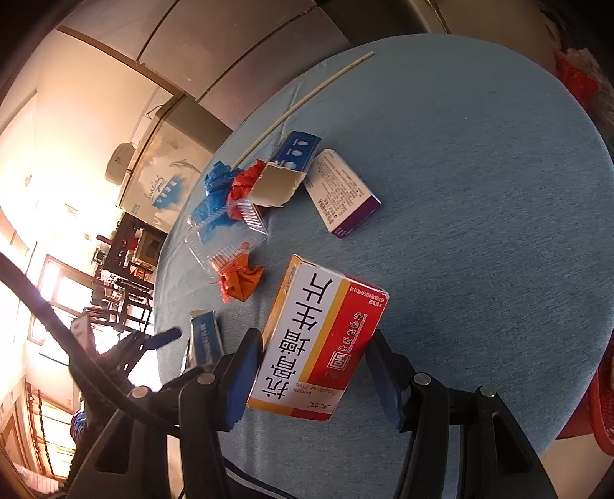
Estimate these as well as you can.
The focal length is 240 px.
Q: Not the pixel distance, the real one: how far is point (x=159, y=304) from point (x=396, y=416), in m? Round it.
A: 0.51
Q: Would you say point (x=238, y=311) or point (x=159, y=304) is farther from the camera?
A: point (x=159, y=304)
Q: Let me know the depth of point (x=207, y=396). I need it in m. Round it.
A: 0.06
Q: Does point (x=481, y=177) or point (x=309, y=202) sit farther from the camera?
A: point (x=309, y=202)
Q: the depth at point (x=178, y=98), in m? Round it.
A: 0.78
